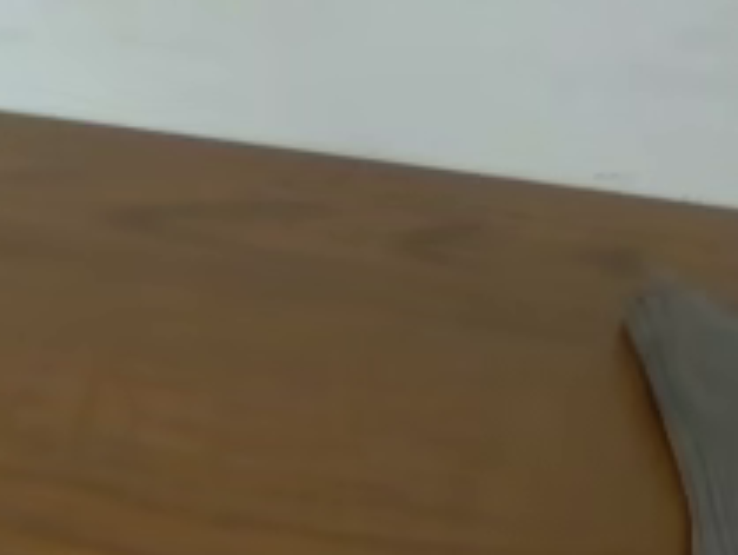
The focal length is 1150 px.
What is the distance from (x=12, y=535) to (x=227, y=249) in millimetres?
197

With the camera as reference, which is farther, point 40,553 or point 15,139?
point 15,139

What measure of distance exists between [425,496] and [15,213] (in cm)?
24.3

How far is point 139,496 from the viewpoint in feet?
1.171

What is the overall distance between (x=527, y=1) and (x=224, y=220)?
18.0 cm

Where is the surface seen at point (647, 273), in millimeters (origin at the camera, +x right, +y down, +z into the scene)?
(124, -1, 534)

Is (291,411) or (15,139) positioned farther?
(15,139)

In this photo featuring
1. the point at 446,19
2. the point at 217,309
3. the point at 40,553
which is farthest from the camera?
the point at 446,19

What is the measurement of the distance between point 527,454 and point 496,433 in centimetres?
1.5

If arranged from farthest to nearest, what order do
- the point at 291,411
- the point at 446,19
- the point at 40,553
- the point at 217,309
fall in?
1. the point at 446,19
2. the point at 217,309
3. the point at 291,411
4. the point at 40,553

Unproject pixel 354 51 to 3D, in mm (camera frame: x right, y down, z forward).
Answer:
(-9, -113, 578)

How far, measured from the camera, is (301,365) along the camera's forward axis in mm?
434

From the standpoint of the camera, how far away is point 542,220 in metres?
0.568

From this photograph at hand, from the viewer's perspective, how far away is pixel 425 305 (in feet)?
1.595

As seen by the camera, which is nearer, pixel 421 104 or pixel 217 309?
pixel 217 309

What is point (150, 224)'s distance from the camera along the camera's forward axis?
51.5 centimetres

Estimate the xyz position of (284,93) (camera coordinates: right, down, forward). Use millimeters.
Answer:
(-45, -94, 592)

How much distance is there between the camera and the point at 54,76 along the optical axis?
59.4 centimetres

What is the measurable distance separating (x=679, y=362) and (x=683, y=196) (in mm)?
157

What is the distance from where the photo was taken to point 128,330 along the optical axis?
44.0 cm

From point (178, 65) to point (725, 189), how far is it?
0.285 metres

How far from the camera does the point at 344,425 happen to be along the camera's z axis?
0.404 m

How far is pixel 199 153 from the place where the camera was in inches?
23.29
